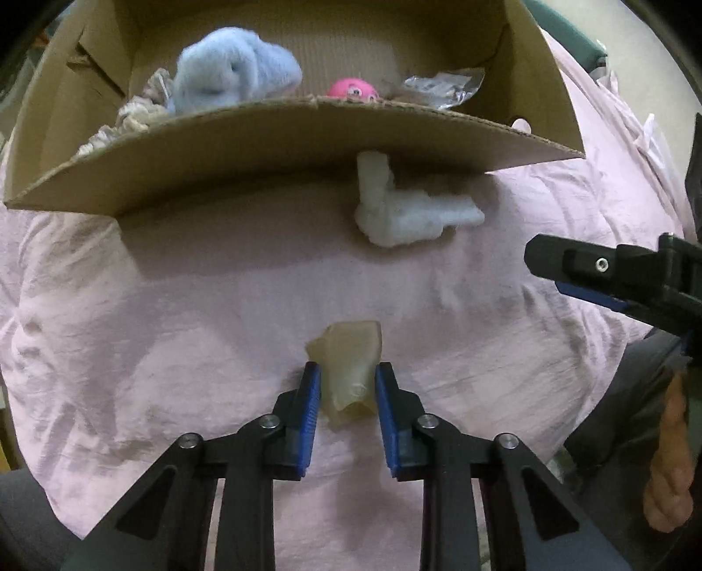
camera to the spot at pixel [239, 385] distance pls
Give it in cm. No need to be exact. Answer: 11 centimeters.
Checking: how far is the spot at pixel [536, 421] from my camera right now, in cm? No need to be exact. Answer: 11 centimeters.
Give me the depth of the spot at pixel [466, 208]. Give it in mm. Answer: 130 millimeters.
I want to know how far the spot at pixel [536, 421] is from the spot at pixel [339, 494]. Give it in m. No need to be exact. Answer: 0.11 meters.
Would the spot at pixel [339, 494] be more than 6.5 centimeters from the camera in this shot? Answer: Yes.
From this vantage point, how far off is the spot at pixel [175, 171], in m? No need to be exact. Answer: 0.09 meters.
